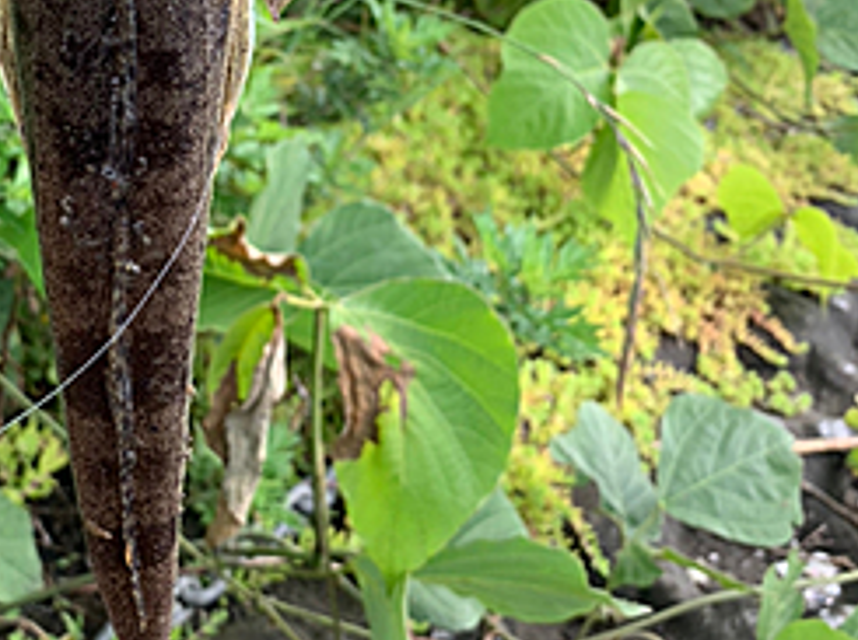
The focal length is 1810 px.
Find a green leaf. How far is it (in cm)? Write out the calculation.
Pixel: (429, 417)
Edges: (407, 571), (446, 285)
Size in the image = √((446 - 407)² + (571 - 285)²) = 289 px
Actual size ≈ 12.0 cm
Depth = focal length × actual size / size in the image = 1810 × 12.0 / 289 = 75.2 cm
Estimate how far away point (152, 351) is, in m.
0.51
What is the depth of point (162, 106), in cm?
47.1
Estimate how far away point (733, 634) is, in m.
0.97
